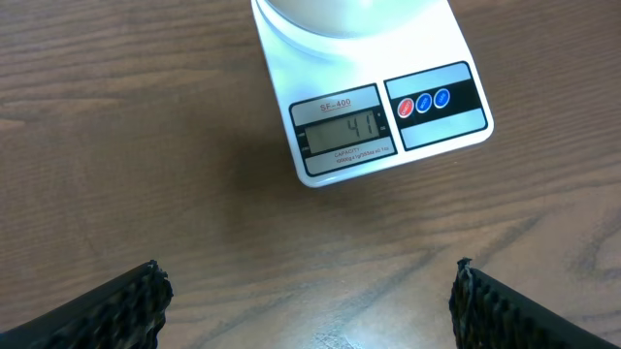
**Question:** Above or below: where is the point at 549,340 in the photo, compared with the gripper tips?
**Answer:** Below

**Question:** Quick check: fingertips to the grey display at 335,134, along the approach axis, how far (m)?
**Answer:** 0.145 meters

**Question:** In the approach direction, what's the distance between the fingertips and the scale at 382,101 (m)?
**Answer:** 0.160 meters

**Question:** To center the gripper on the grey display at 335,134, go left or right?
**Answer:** Right

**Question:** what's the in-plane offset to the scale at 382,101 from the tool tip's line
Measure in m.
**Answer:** 0.052 meters to the right, then 0.019 meters up

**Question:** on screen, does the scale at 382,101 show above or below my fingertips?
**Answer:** Above

